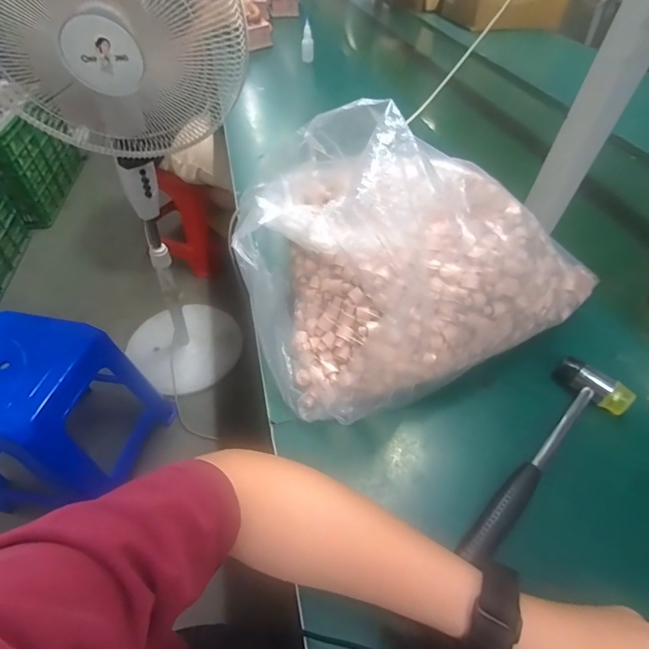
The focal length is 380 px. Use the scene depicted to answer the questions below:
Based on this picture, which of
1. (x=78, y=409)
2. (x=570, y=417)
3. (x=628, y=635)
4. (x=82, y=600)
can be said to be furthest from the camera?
(x=78, y=409)

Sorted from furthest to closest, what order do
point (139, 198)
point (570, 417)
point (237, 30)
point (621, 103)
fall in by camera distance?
1. point (139, 198)
2. point (237, 30)
3. point (621, 103)
4. point (570, 417)

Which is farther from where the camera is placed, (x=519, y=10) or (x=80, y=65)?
(x=519, y=10)

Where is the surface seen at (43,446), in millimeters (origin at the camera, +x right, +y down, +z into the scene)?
(-550, 239, 750)

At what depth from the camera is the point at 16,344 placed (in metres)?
0.811

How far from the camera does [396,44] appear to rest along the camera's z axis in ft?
5.924

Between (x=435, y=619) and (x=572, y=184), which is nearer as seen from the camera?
(x=435, y=619)

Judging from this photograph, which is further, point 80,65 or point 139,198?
point 139,198

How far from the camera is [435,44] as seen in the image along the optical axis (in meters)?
1.637

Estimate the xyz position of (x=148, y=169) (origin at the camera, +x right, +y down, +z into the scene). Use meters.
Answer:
(-0.382, -0.337, 0.832)

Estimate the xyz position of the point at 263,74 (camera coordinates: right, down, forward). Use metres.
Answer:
(-0.258, -1.057, 1.621)

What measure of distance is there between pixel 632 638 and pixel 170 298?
115.1cm

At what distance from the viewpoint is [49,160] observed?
72.31 inches

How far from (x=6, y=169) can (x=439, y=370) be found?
1.945 metres

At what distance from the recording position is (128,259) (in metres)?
1.537

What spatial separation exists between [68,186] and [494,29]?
209.6cm

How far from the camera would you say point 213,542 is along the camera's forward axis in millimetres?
241

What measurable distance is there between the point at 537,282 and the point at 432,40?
175.2 cm

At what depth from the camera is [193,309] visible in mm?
1392

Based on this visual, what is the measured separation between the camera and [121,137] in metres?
0.728

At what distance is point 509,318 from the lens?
1.194ft

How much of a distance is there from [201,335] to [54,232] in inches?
45.03

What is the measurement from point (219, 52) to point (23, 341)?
27.55 inches
